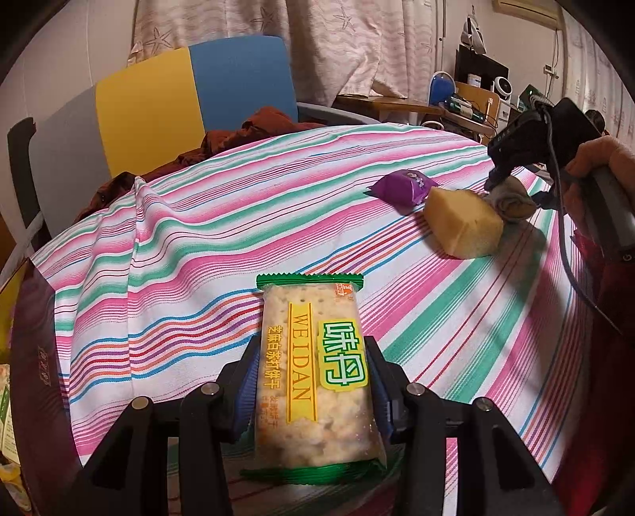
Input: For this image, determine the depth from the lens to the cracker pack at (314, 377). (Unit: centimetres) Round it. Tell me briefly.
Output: Roughly 9 cm.
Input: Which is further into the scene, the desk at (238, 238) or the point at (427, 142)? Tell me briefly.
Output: The farther one is the point at (427, 142).
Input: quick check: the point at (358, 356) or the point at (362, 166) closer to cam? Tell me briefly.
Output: Looks like the point at (358, 356).
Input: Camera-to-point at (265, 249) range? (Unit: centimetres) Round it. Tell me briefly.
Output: 18 cm, roughly.
